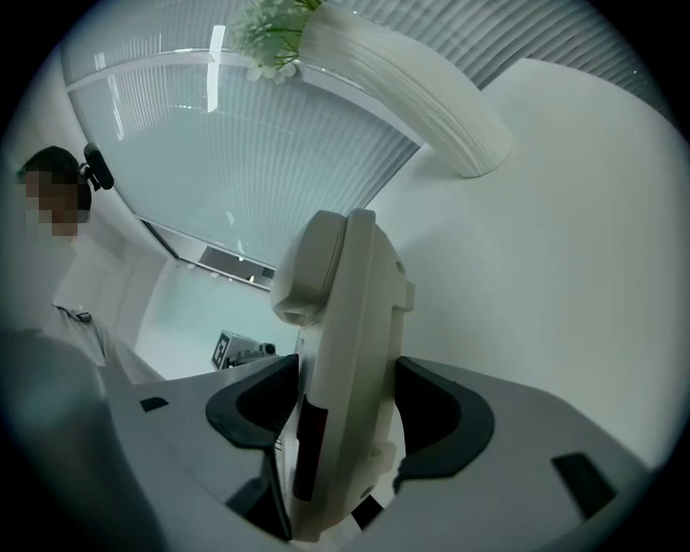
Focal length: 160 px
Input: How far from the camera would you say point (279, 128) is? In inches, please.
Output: Around 13.0 in.
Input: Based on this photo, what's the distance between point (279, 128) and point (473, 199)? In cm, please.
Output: Around 47.7 cm.
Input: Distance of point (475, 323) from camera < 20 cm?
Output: Yes.
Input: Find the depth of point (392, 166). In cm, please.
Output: Around 39.3 cm.
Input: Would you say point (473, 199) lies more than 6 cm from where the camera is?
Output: Yes.
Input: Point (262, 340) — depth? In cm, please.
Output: Around 165.2 cm.
